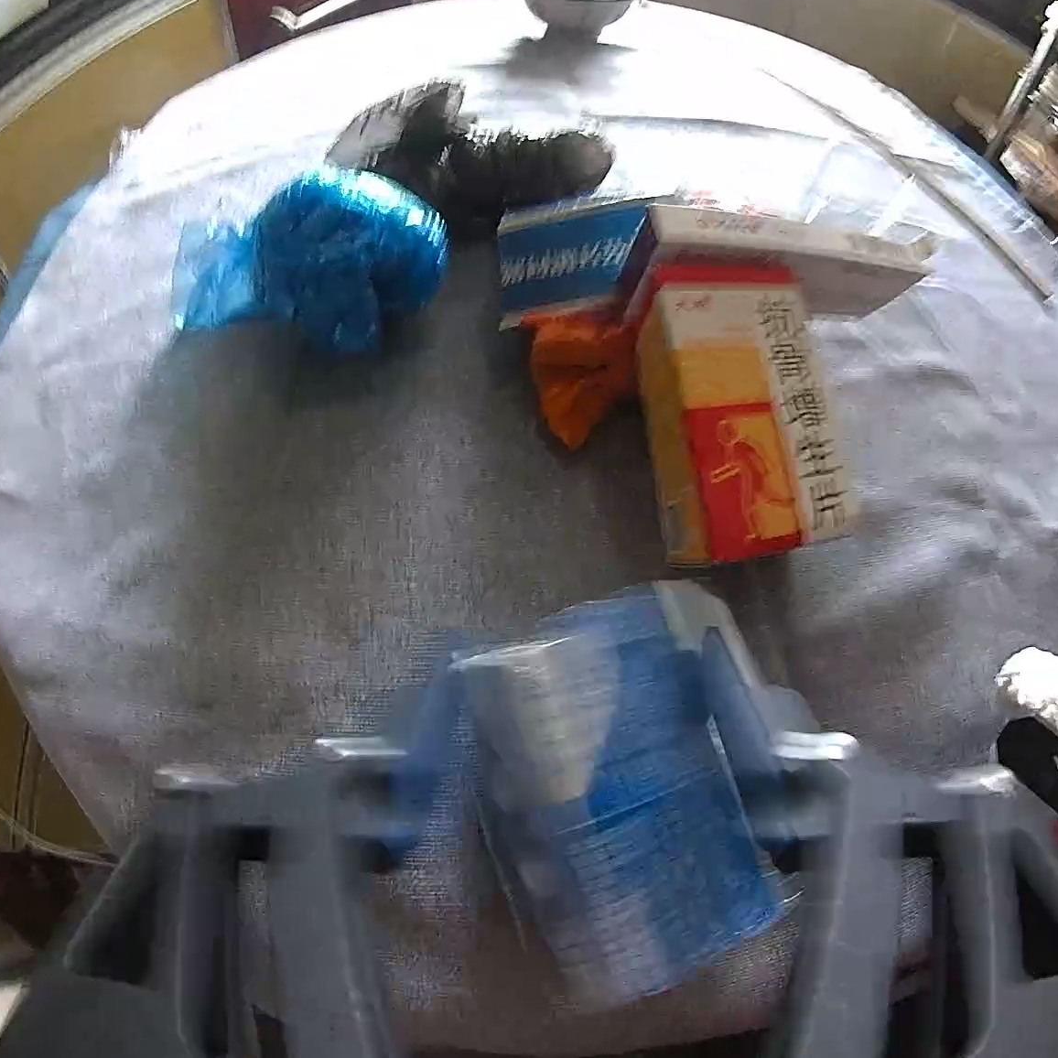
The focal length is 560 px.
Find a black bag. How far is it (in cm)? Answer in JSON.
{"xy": [505, 162], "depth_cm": 21.4}
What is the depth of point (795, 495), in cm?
14.0
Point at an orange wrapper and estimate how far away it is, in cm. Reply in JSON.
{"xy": [579, 371], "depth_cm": 18.9}
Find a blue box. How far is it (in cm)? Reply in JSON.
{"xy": [569, 262], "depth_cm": 18.5}
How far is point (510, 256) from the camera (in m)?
0.186
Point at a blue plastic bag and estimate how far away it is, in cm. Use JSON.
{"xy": [332, 262], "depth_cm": 16.4}
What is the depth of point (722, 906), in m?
0.087
